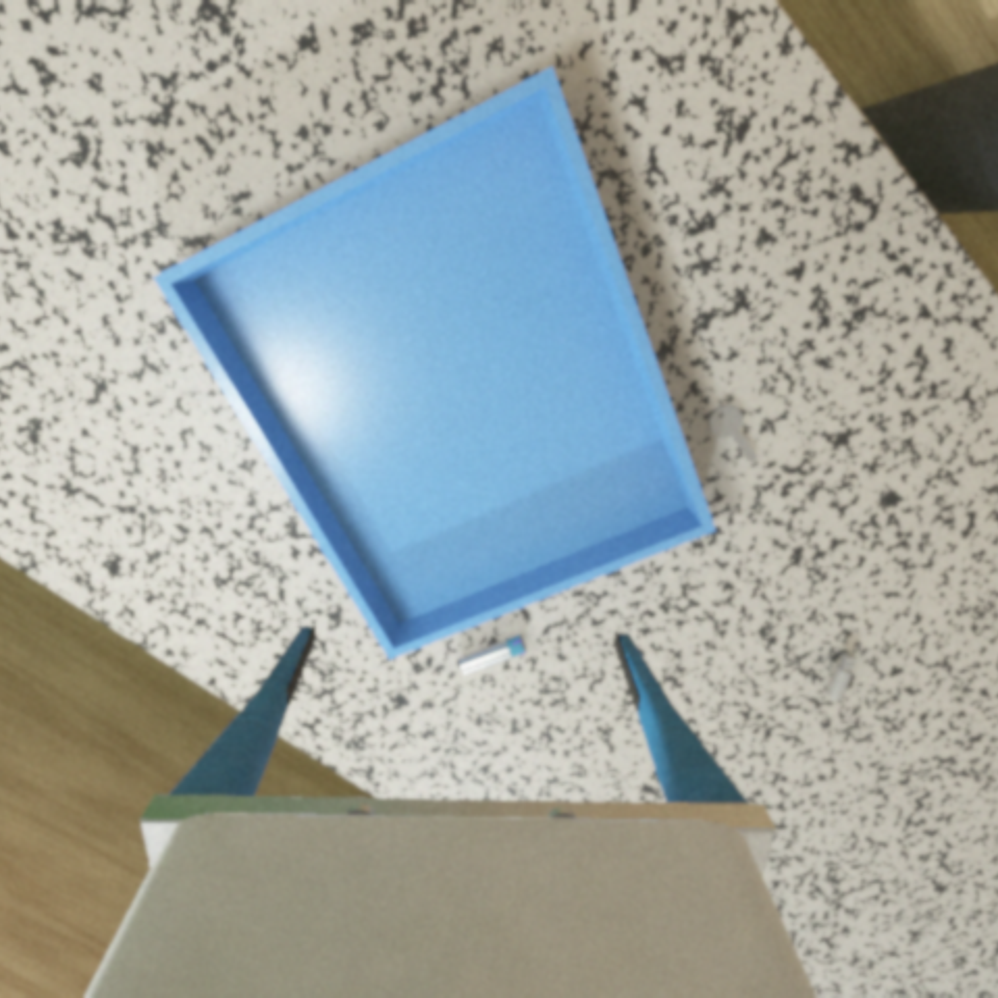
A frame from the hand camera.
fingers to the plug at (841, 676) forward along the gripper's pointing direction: 25.0 cm
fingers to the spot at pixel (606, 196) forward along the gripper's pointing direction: 25.9 cm
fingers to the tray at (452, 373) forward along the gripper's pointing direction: 25.6 cm
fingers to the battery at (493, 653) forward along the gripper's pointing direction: 24.7 cm
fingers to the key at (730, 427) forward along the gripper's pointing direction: 25.6 cm
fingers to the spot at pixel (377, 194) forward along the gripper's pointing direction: 25.6 cm
